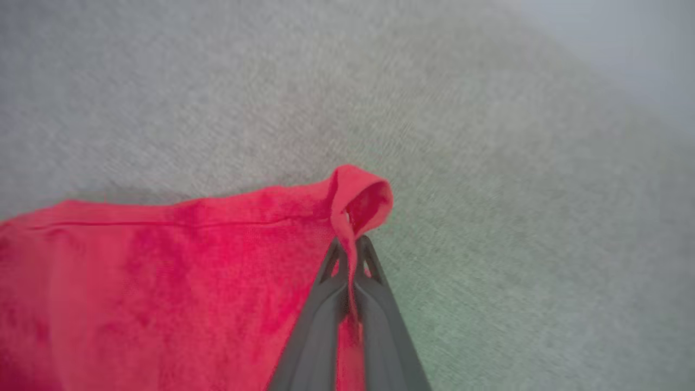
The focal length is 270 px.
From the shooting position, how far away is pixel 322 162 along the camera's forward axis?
0.137 m

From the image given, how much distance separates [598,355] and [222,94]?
0.782 ft

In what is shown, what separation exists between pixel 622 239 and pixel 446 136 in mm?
112

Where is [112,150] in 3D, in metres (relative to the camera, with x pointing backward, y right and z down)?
(-0.135, -0.121, -0.023)

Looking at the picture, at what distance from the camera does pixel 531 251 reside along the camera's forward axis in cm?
13.7

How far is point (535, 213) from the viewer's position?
0.139 meters

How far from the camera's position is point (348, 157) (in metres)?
0.138

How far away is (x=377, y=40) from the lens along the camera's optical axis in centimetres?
14.7

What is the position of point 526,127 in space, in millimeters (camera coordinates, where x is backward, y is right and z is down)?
(-145, 98, -37)

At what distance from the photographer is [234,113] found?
13.9cm

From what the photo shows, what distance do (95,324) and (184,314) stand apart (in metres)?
0.039

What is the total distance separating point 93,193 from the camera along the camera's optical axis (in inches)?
5.26

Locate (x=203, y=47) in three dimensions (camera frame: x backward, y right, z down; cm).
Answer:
(-14.2, -7.7, -7.9)

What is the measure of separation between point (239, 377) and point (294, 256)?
0.188 feet

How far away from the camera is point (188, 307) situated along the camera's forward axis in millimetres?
119

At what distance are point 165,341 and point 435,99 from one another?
0.175 m

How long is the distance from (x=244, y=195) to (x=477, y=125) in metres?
0.125

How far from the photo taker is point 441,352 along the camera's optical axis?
130mm
